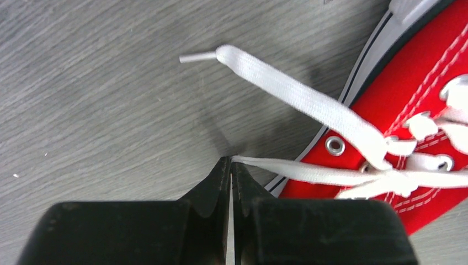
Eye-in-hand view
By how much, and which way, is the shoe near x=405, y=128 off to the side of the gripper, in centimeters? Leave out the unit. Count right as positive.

+7.0

